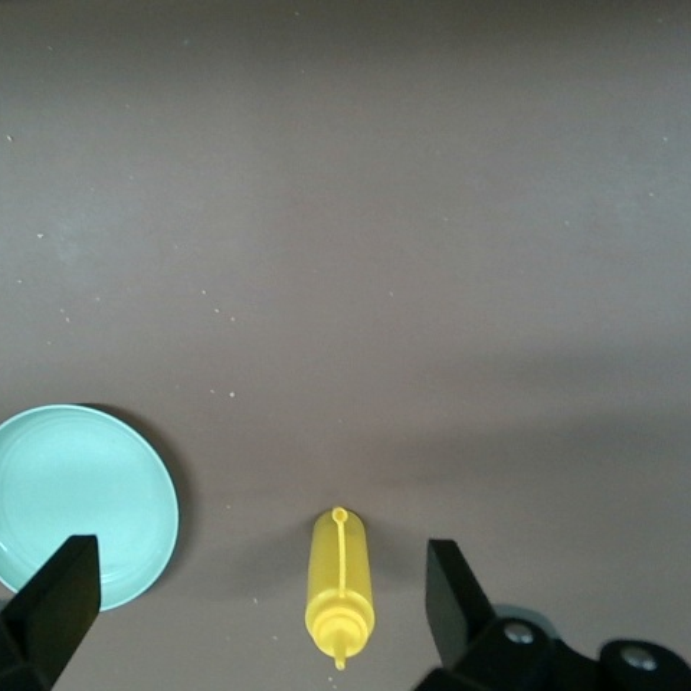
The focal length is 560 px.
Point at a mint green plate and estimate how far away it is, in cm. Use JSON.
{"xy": [61, 471], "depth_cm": 51.9}
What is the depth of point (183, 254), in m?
0.49
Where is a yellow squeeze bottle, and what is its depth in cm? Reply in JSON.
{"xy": [339, 611], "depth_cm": 38.0}
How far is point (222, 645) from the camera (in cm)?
54.0
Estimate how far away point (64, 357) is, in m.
0.51
